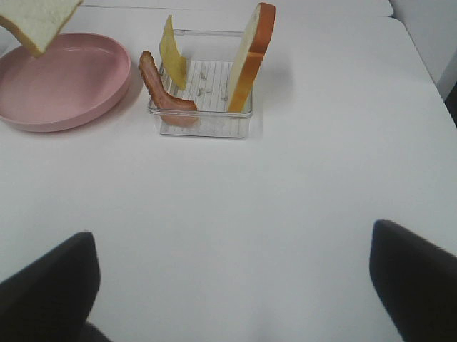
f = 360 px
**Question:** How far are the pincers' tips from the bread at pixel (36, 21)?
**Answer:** The gap between the jaw tips and the bread at pixel (36, 21) is about 409 millimetres.

